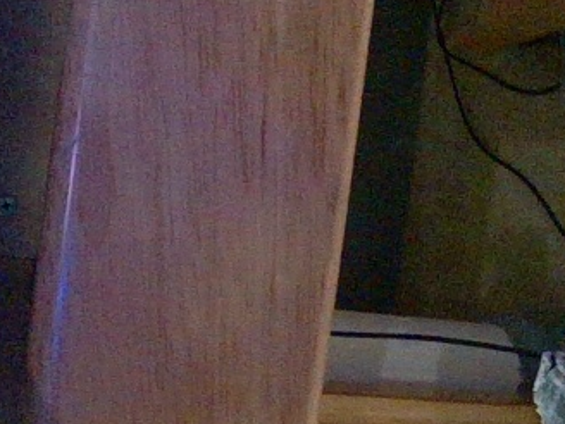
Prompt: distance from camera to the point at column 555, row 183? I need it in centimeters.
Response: It's roughly 93.7 cm from the lens.

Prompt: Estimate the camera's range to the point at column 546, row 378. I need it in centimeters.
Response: Close to 10.5 cm.

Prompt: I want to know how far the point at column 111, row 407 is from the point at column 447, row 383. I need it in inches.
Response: approx 27.2 in

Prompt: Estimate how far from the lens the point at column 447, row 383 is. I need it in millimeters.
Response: The point at column 447, row 383 sits about 741 mm away.

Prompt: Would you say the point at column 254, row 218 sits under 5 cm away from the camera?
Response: no

